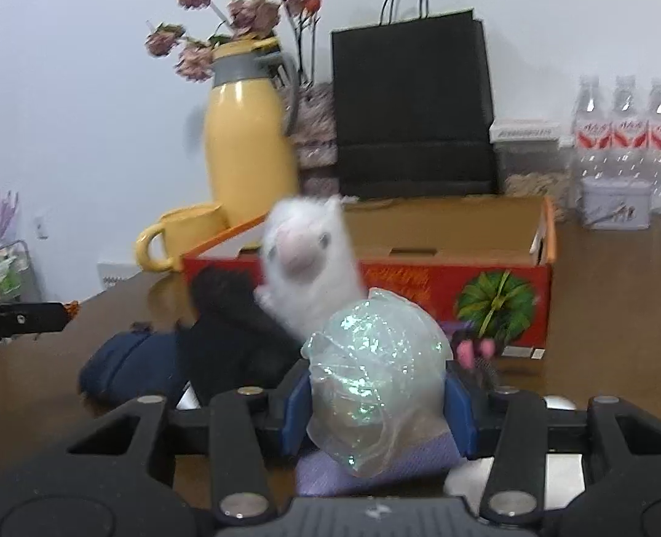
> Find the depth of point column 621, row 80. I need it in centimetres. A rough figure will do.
Somewhere near 57 cm.
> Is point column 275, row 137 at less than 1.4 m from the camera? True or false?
true
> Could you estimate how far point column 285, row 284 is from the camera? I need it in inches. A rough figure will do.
9 in or so.
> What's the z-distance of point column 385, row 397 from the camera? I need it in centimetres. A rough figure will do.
It's about 12 cm away.
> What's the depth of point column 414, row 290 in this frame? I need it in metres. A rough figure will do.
It's roughly 0.33 m from the lens.
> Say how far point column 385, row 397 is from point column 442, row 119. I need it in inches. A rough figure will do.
Around 24 in.
